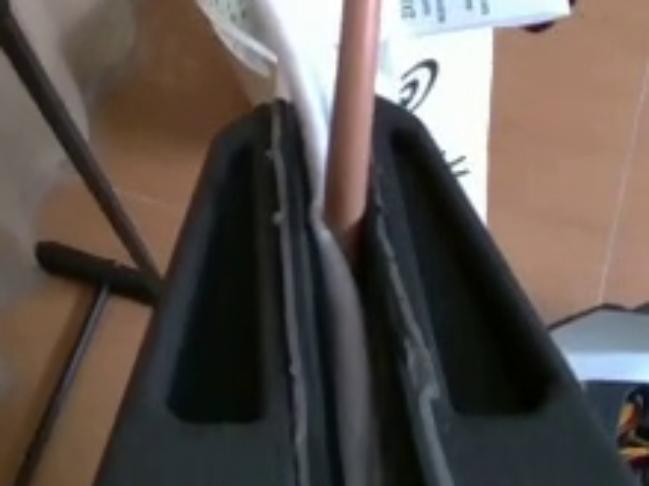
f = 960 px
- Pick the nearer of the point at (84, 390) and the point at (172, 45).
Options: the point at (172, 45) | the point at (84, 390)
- the point at (84, 390)
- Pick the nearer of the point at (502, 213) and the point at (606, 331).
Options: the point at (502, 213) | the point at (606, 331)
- the point at (606, 331)
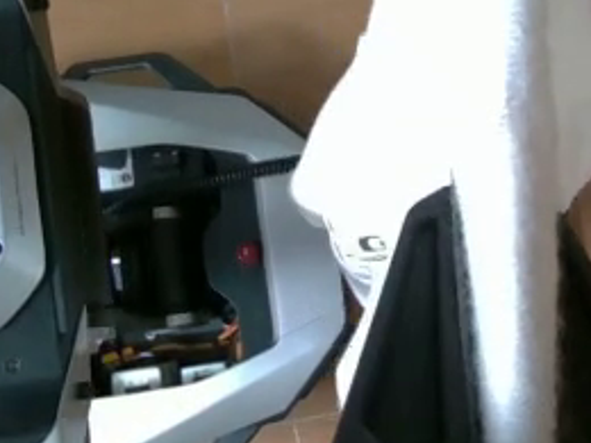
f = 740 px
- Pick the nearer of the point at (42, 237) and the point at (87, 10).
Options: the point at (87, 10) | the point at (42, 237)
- the point at (42, 237)
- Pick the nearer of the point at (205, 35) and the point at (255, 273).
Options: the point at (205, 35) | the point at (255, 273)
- the point at (255, 273)
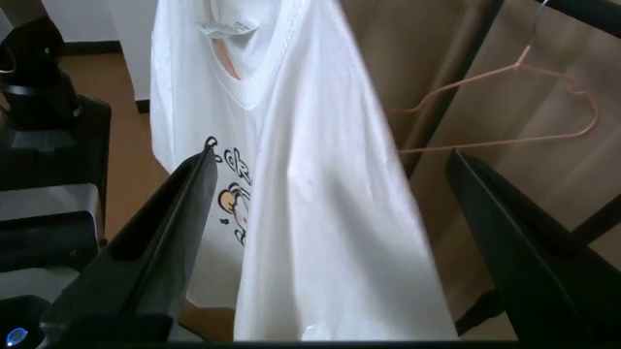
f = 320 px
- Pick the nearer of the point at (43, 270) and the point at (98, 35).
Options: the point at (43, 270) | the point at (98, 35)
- the point at (43, 270)
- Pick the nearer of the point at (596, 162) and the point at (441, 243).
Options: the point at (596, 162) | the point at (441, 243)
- the point at (596, 162)
